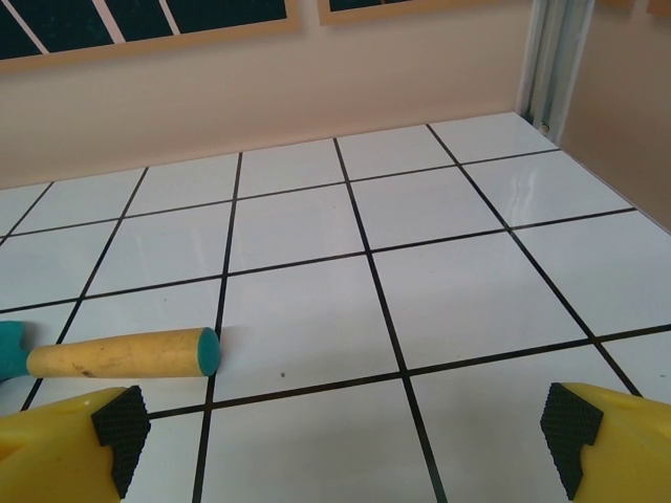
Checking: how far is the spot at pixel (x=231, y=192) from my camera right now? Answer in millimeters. ~374mm
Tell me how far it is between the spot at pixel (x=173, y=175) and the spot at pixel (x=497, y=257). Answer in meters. ~0.314m
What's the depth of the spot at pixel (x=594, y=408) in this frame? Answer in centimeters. ~7.6cm
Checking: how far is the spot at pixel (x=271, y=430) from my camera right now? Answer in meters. ~0.193m
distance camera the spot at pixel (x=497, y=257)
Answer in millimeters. ~270mm
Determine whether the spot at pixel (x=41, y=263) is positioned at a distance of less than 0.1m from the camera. no
